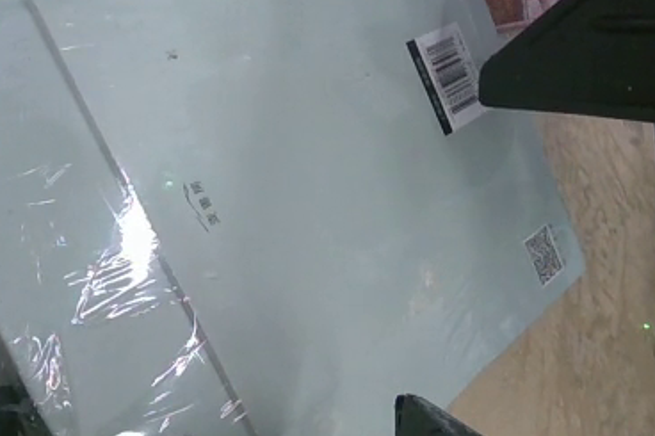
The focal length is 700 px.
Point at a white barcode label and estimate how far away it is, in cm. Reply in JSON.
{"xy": [440, 54], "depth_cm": 23.0}
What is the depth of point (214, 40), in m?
0.175
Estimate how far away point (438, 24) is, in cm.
23.2
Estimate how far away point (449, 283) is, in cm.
21.7
